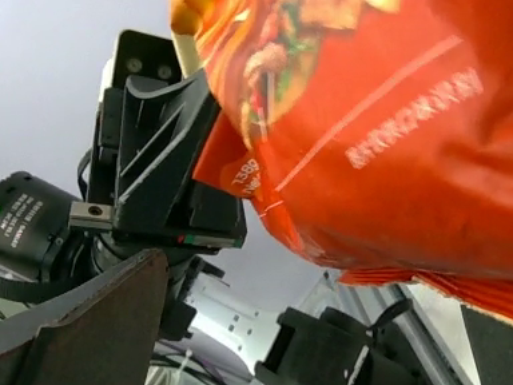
How far from the camera would you say the bag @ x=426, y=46 is? A rough figure will do.
0.07 m
Which way to the bag from the tool tip, left or right?
right
